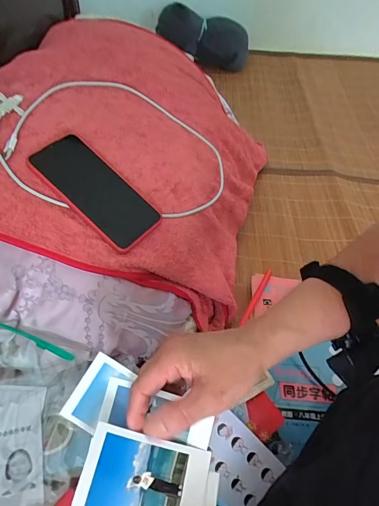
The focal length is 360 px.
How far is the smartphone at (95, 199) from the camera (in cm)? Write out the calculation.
Edges: (48, 144), (143, 235)
Real size across the line of sight ≈ 16.1 cm
Size in pixels = √((143 - 48)² + (235 - 144)²) = 132 px
Distance from the camera = focal length · real size / size in pixels = 360 · 16.1 / 132 = 43.9 cm
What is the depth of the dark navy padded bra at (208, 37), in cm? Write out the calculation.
Edges: (156, 23), (248, 53)
Real size across the line of sight ≈ 32.5 cm
Size in pixels = √((248 - 156)² + (53 - 23)²) = 97 px
Distance from the camera = focal length · real size / size in pixels = 360 · 32.5 / 97 = 120.6 cm
